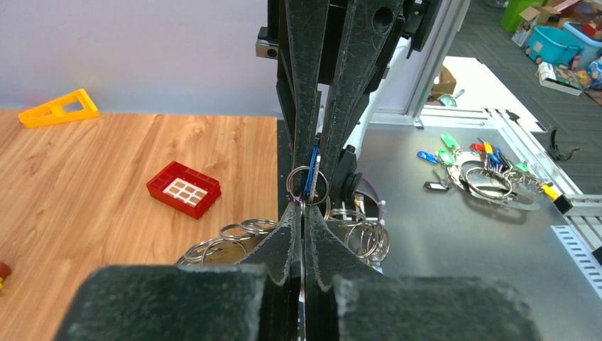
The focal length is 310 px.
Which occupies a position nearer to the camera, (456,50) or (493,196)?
(493,196)

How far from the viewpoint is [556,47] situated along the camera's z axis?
2877 millimetres

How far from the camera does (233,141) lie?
2.044 feet

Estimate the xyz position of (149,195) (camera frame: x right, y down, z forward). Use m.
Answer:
(-0.263, 0.038, 0.511)

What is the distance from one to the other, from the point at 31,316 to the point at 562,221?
0.84 metres

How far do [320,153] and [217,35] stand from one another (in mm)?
574

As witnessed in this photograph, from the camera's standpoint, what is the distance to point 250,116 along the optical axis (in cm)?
68.4

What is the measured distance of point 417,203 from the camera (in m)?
0.56

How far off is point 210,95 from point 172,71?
0.09 metres

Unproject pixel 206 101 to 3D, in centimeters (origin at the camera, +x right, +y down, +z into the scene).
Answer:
(-23.2, -16.6, 71.5)

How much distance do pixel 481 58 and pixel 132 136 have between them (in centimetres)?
333.1

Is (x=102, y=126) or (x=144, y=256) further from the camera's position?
(x=102, y=126)

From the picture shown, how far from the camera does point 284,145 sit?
2.067ft

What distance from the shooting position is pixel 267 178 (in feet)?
1.85

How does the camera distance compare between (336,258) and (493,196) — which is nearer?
(336,258)

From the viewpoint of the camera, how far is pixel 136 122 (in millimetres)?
635

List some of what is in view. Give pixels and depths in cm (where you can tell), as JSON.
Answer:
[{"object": "blue key", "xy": [311, 170], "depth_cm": 13.5}, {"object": "keyring", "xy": [289, 183]}]

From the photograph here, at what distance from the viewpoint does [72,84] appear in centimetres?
66.1
